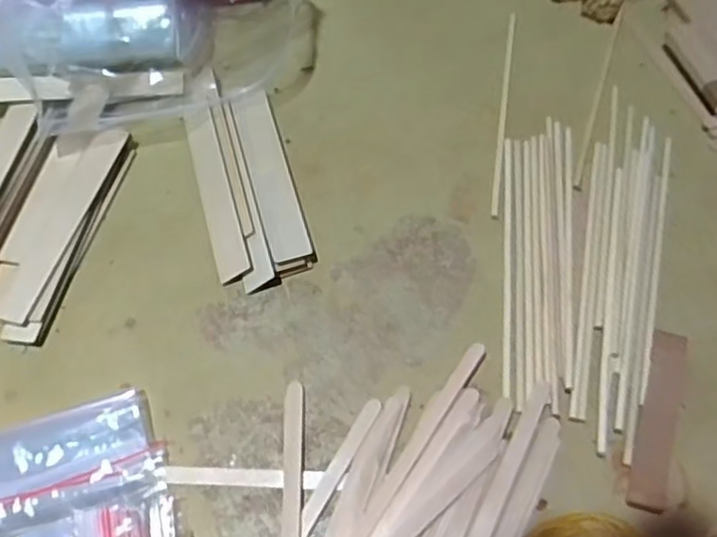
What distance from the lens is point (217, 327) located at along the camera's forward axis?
1.392 ft

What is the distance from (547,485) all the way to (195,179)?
12.24 inches

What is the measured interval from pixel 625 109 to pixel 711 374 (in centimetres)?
20.4

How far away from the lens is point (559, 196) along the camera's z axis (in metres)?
0.45

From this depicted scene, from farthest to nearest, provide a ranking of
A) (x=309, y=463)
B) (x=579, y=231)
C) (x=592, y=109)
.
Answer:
1. (x=592, y=109)
2. (x=579, y=231)
3. (x=309, y=463)

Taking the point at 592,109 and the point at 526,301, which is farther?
the point at 592,109

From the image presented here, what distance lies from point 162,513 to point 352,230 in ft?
0.69

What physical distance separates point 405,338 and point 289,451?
0.10 meters

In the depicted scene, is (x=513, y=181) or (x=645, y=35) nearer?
(x=513, y=181)

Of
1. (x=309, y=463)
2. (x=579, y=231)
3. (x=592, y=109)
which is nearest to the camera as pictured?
(x=309, y=463)

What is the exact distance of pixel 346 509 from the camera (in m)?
0.36

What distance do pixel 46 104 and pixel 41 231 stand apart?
0.372ft

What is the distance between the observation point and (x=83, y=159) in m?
0.48

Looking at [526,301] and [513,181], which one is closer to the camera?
[526,301]

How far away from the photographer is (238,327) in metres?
0.42

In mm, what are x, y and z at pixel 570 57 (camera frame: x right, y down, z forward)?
(164, -164, 515)

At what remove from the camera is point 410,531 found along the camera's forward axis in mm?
346

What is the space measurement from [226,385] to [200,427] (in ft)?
0.09

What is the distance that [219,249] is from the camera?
1.462 ft

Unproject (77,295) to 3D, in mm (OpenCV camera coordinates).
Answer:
(-187, 18, 444)

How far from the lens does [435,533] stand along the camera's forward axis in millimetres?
344

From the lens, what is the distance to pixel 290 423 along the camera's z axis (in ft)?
1.25

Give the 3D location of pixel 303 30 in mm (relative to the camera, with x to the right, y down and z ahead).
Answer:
(-45, -195, 546)
